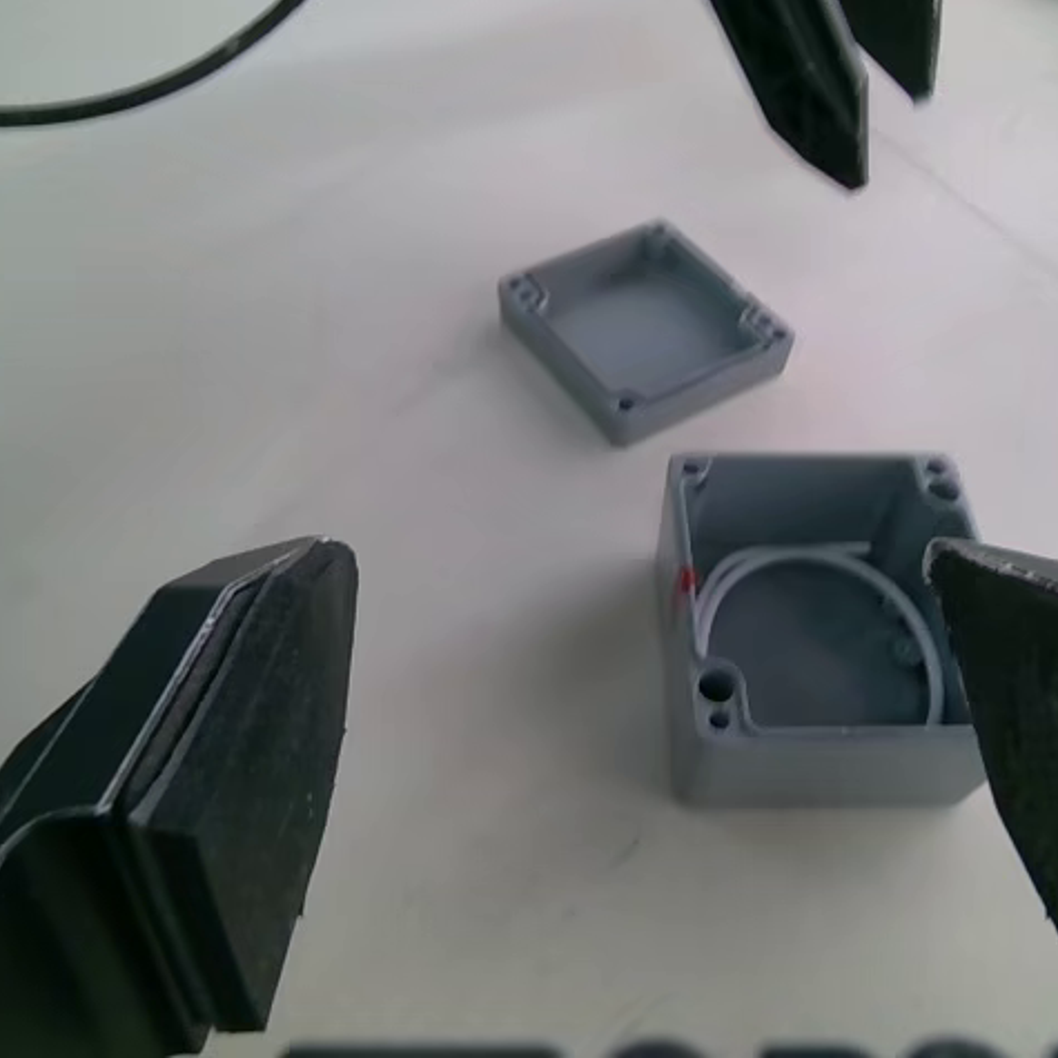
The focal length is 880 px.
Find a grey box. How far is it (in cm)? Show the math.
Position in the image: (789, 669)
Endpoints: (820, 457), (820, 805)
Size in the image = 805 - 457 = 348 px
True size: about 8.0 cm
Depth = focal length * true size / size in the image = 880 * 8.0 / 348 = 20.2 cm
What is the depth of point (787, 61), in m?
0.200
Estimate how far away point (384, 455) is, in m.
0.272
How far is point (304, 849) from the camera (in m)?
0.078
